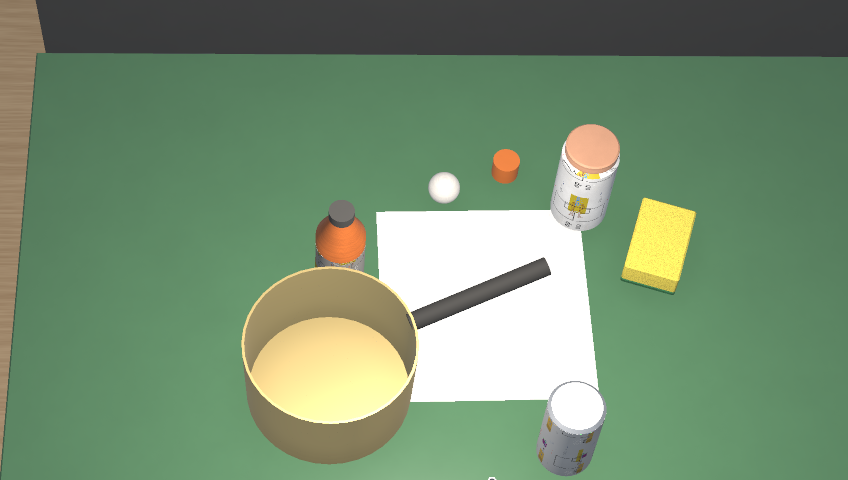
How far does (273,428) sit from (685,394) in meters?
0.495

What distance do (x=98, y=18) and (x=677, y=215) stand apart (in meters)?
0.833

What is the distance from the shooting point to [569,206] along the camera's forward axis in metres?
2.269

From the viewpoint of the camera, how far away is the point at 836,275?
90.73 inches

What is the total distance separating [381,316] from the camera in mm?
2185

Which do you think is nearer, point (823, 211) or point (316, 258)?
point (316, 258)

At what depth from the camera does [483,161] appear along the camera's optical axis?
7.747ft

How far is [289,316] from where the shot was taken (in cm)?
219.8

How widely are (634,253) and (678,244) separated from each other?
5.7cm

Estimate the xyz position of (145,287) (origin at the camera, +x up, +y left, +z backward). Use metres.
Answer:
(-0.057, 0.337, -2.238)

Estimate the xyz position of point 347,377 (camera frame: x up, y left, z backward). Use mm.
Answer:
(-162, 90, -2187)

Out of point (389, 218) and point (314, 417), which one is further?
point (389, 218)

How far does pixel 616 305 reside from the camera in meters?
2.264

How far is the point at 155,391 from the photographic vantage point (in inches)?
85.34

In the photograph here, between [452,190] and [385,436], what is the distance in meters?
0.343

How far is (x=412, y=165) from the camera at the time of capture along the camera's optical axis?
235.2 cm

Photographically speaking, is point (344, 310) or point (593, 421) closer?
point (593, 421)
